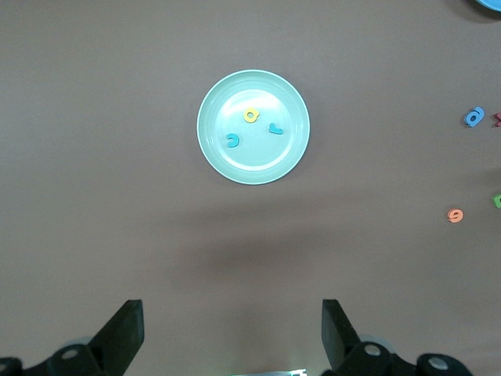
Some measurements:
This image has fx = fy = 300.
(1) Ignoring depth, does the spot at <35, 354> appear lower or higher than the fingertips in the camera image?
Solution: Lower
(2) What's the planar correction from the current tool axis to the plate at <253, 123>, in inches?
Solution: Right 0.4 in, up 5.9 in
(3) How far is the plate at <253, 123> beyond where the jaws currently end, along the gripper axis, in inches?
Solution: 15.7 in
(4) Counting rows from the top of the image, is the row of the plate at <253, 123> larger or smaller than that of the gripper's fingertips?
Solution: Smaller
